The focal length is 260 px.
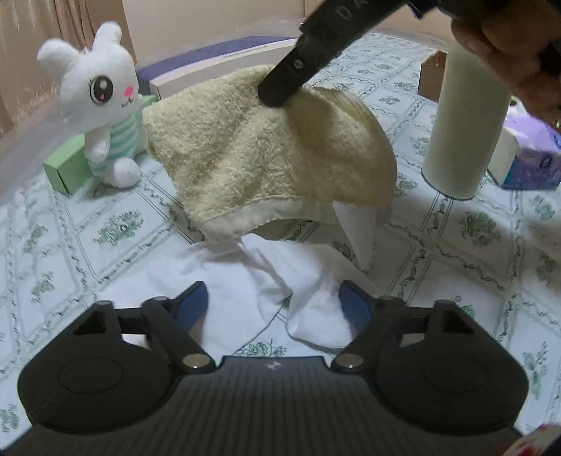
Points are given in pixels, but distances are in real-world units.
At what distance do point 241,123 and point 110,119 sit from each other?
0.16m

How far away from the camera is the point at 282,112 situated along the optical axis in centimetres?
14.3

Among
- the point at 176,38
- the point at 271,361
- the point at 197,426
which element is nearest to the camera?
the point at 197,426

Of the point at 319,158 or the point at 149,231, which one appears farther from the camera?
the point at 149,231

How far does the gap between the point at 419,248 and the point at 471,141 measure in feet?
0.34

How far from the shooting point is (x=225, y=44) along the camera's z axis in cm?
50.7

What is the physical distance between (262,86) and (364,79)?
14.59 inches

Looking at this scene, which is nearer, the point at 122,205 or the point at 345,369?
the point at 345,369

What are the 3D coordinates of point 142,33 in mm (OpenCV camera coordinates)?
(-572, -827, 816)

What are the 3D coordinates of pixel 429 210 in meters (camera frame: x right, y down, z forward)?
(0.132, -0.010, 0.194)

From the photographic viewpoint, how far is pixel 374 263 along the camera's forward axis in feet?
0.54

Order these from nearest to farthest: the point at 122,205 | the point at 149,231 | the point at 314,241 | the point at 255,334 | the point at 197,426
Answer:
1. the point at 197,426
2. the point at 255,334
3. the point at 314,241
4. the point at 149,231
5. the point at 122,205

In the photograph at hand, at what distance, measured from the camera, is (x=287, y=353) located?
0.418 ft

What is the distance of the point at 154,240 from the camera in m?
0.20

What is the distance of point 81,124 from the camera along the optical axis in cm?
18.4

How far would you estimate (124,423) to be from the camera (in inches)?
1.36

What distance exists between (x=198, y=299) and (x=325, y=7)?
14.7cm

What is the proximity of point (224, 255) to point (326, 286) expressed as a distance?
70 millimetres

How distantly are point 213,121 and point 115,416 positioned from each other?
147mm

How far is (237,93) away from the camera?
5.61 inches

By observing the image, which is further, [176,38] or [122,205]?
[176,38]

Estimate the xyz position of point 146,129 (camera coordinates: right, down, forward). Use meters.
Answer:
(-0.081, -0.058, 0.145)

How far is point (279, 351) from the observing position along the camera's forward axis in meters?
0.13
